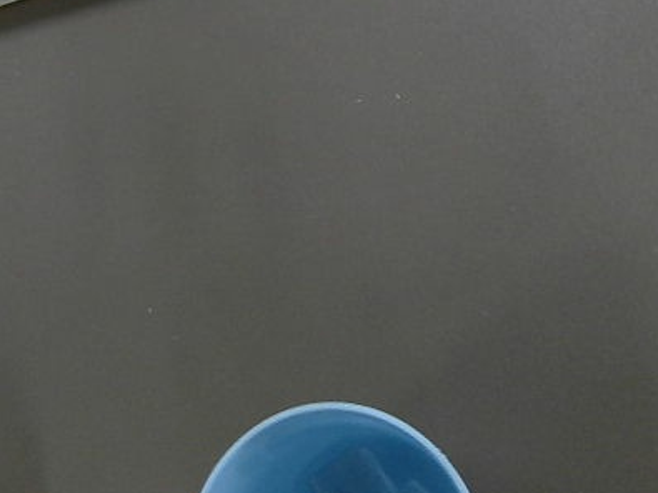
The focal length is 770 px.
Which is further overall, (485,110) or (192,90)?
(192,90)

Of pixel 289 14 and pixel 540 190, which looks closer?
pixel 540 190

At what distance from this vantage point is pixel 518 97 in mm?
293

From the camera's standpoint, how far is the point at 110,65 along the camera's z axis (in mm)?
338

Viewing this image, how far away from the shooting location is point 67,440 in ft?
1.001

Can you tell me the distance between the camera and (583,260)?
0.276 m

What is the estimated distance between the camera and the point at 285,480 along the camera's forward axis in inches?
9.27

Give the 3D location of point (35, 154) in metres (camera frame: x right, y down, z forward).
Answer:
(-0.129, -0.041, 0.337)

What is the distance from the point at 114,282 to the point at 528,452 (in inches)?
6.76

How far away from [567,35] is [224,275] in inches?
6.42

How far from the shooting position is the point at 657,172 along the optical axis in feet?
0.907

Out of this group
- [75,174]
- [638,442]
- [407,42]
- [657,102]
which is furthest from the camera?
[75,174]

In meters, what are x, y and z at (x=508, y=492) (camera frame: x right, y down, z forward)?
(0.060, 0.082, 0.266)

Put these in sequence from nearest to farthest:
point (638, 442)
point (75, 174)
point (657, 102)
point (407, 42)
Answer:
point (638, 442), point (657, 102), point (407, 42), point (75, 174)

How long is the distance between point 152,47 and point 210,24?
1.11 inches

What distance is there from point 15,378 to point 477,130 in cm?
21.0

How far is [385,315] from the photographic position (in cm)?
28.8

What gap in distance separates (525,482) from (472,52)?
0.160 metres

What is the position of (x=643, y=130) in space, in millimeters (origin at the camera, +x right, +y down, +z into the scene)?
(115, -42, 280)

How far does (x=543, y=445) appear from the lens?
266mm

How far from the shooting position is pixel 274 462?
0.223 m

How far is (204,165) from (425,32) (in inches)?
4.17

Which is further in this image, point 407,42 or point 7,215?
point 7,215
